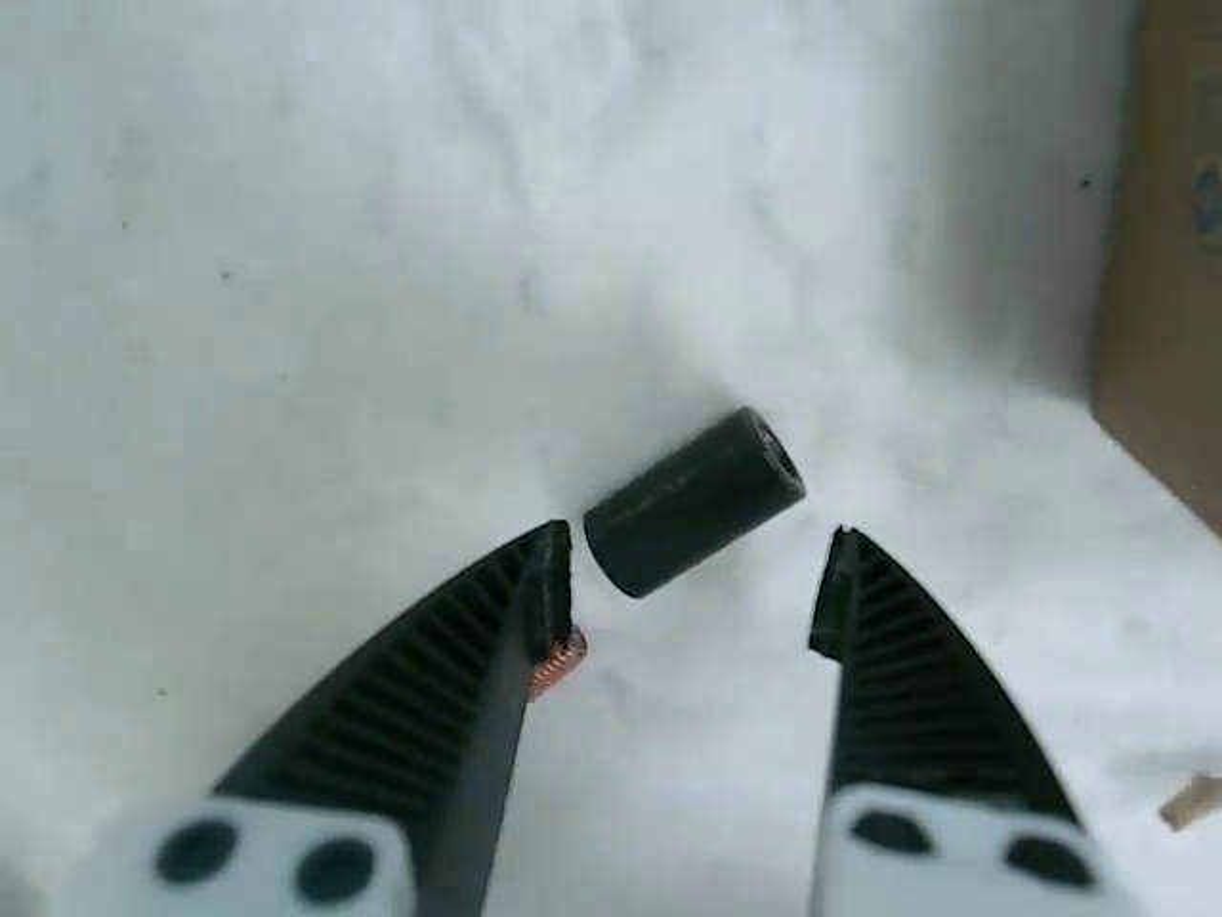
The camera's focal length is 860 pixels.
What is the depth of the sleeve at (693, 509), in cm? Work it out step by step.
Physical span ≈ 1.8 cm
Endpoints: (662, 459), (719, 552)
Span in pixels = √((719 − 662)² + (552 − 459)²) = 109 px
Depth = focal length × physical span / span in pixels = 860 × 1.8 / 109 = 14.2 cm
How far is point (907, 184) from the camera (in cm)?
12.7
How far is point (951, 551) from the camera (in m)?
0.15
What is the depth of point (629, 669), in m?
0.16
